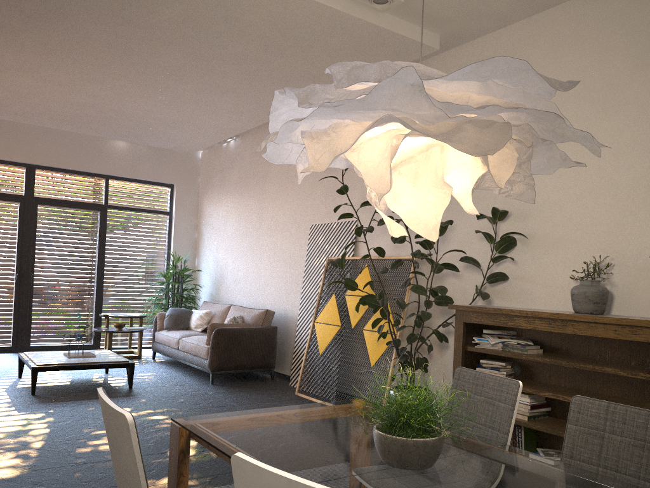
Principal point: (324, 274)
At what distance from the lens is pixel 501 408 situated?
245 cm

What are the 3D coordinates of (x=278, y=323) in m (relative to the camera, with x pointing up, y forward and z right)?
(-0.67, 7.67, -0.64)

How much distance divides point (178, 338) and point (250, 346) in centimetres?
132

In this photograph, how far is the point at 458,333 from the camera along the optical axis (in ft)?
14.8

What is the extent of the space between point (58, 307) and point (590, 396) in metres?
8.01

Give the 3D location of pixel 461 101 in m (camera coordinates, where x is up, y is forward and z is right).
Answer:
(0.48, 1.56, 0.38)

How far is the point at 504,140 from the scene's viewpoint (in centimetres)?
144

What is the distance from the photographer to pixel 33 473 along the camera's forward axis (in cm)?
357

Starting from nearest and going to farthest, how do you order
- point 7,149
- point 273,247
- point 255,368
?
point 255,368, point 273,247, point 7,149

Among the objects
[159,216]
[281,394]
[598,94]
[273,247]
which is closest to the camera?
[598,94]

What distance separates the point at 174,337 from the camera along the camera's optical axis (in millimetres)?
7896

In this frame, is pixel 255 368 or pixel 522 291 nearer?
pixel 522 291

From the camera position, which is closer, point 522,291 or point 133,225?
point 522,291

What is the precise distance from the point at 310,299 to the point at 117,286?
4.30 meters

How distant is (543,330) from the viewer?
12.8ft

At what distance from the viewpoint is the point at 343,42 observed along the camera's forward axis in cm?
495

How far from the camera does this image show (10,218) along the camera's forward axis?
8618mm

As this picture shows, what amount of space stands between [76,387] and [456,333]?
14.0ft

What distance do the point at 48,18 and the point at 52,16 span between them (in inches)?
2.5

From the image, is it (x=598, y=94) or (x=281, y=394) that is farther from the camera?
(x=281, y=394)

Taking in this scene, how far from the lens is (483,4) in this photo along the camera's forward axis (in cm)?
444

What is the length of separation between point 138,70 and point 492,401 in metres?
5.08

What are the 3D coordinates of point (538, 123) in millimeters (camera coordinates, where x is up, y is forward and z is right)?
(469, 1742, 662)
